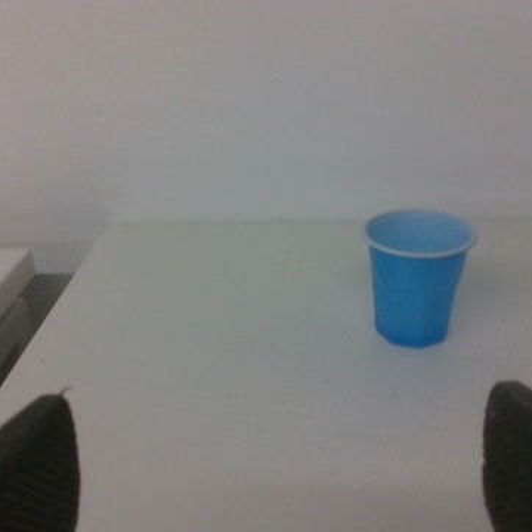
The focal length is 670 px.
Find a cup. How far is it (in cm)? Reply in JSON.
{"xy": [421, 241], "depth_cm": 44.9}
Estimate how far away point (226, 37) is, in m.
0.562
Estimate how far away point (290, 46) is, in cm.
56.2
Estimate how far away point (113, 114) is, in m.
0.602
